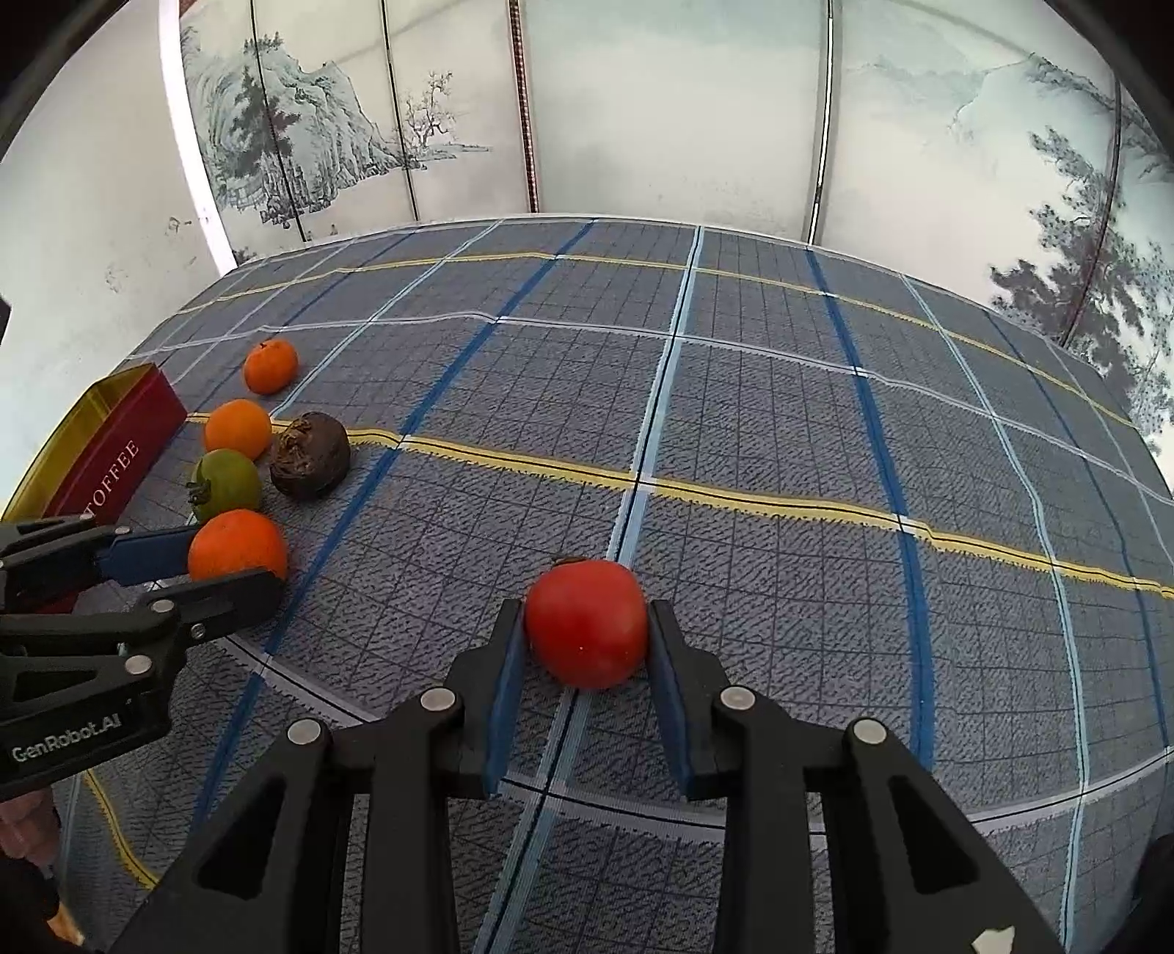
**Question:** Is it wrong to say the red tomato at [585, 610] isn't to the left of the green fruit at [226, 481]?
**Answer:** no

**Question:** After turning the image 90 degrees clockwise, is the dark brown fruit at [312, 455] below or above the red tomato at [585, 610]?
**Answer:** above

**Question:** If a radar at the camera scanned the scene, which of the dark brown fruit at [312, 455] or the red tomato at [585, 610] would give the longer echo delay?
**Answer:** the dark brown fruit

